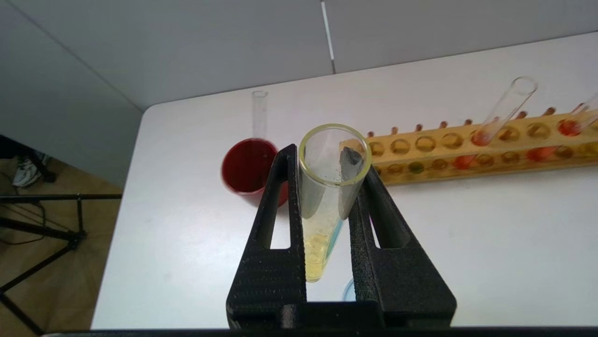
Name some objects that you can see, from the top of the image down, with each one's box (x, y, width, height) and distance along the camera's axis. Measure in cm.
- wooden test tube rack: [366, 108, 232, 77]; 35.6 cm
- red cup: [221, 138, 67, 68]; 45.0 cm
- shoe: [13, 151, 37, 36]; 168.2 cm

